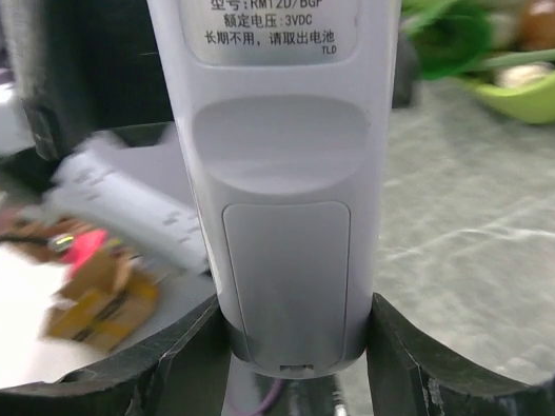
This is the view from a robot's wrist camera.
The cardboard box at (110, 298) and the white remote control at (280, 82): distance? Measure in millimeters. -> Somewhere around 867 millimeters.
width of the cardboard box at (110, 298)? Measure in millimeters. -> Best guess: 206 millimeters.
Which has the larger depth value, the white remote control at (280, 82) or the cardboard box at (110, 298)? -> The cardboard box, it's more distant.
